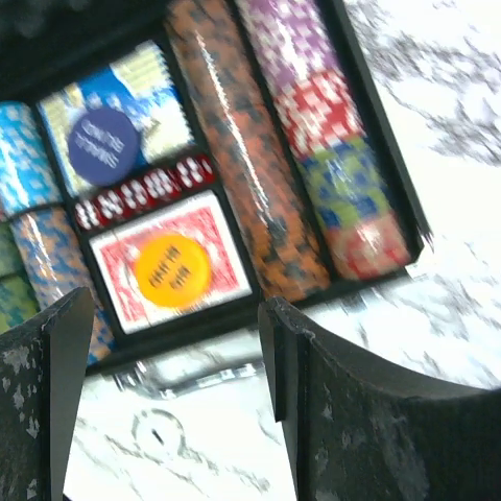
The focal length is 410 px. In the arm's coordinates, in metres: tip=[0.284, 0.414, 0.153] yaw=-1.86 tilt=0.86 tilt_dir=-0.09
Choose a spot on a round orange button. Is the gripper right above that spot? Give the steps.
Round orange button: pixel (174, 269)
Going straight down, the gripper lands at: (224, 278)
Offset right in the picture ≈ -0.029 m
Offset up in the picture ≈ 0.007 m
Picture right, in the arm's axes = (cos(yaw), sin(yaw)) = (cos(-1.86), sin(-1.86)) = (-0.285, -0.958)
Picture up, in the arm's axes = (-sin(yaw), cos(yaw)) = (0.958, -0.285)
Move = offset right * picture right + offset up * picture up = -0.029 * (-0.285, -0.958) + 0.007 * (0.958, -0.285) = (0.015, 0.026) m
New position = tip + move = (0.284, 0.414) + (0.015, 0.026) = (0.299, 0.440) m
Distance to move = sqrt(0.015^2 + 0.026^2) = 0.030 m
Lined up (within 0.02 m)? 0.030 >= 0.02, so no
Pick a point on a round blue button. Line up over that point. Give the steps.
Round blue button: pixel (102, 145)
Going straight down, the gripper lands at: (224, 278)
Offset right in the picture ≈ -0.072 m
Offset up in the picture ≈ 0.083 m
Picture right, in the arm's axes = (cos(yaw), sin(yaw)) = (cos(-1.86), sin(-1.86)) = (-0.285, -0.958)
Picture up, in the arm's axes = (-sin(yaw), cos(yaw)) = (0.958, -0.285)
Move = offset right * picture right + offset up * picture up = -0.072 * (-0.285, -0.958) + 0.083 * (0.958, -0.285) = (0.100, 0.045) m
New position = tip + move = (0.284, 0.414) + (0.100, 0.045) = (0.384, 0.459) m
Distance to move = sqrt(0.100^2 + 0.045^2) = 0.110 m
Lined up already (within 0.02 m)? 0.110 >= 0.02, so no
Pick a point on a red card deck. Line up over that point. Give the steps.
Red card deck: pixel (117, 292)
Going straight down, the gripper lands at: (224, 278)
Offset right in the picture ≈ -0.072 m
Offset up in the picture ≈ -0.010 m
Picture right, in the arm's axes = (cos(yaw), sin(yaw)) = (cos(-1.86), sin(-1.86)) = (-0.285, -0.958)
Picture up, in the arm's axes = (-sin(yaw), cos(yaw)) = (0.958, -0.285)
Move = offset right * picture right + offset up * picture up = -0.072 * (-0.285, -0.958) + (-0.010) * (0.958, -0.285) = (0.011, 0.072) m
New position = tip + move = (0.284, 0.414) + (0.011, 0.072) = (0.295, 0.486) m
Distance to move = sqrt(0.011^2 + 0.072^2) = 0.073 m
Lined up already (within 0.02 m)? 0.073 >= 0.02, so no
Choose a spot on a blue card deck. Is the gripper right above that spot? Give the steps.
Blue card deck: pixel (159, 103)
Going straight down, the gripper lands at: (224, 278)
Offset right in the picture ≈ -0.038 m
Offset up in the picture ≈ 0.109 m
Picture right, in the arm's axes = (cos(yaw), sin(yaw)) = (cos(-1.86), sin(-1.86)) = (-0.285, -0.958)
Picture up, in the arm's axes = (-sin(yaw), cos(yaw)) = (0.958, -0.285)
Move = offset right * picture right + offset up * picture up = -0.038 * (-0.285, -0.958) + 0.109 * (0.958, -0.285) = (0.115, 0.005) m
New position = tip + move = (0.284, 0.414) + (0.115, 0.005) = (0.399, 0.419) m
Distance to move = sqrt(0.115^2 + 0.005^2) = 0.115 m
Lined up (within 0.02 m)? 0.115 >= 0.02, so no
